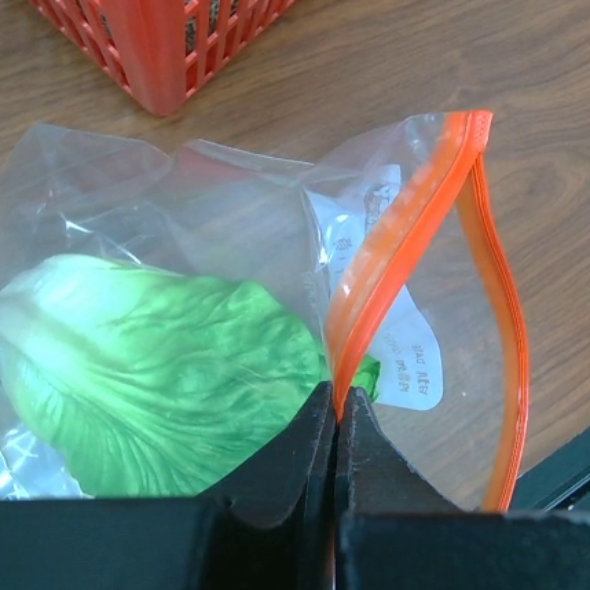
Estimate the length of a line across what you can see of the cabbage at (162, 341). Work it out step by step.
Physical size ≈ 10.6 cm
Edges: (44, 441), (234, 282)
Apparent size = √((234 - 44)² + (441 - 282)²) = 248 px
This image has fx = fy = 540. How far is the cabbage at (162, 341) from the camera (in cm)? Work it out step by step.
Depth = focal length · physical size / apparent size = 540 · 10.6 / 248 = 23.1 cm
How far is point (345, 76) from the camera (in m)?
0.349
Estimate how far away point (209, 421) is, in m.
0.224
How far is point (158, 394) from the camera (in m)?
0.224
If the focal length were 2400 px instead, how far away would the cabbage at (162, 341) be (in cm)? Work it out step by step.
Depth = focal length · physical size / apparent size = 2400 · 10.6 / 248 = 102.6 cm
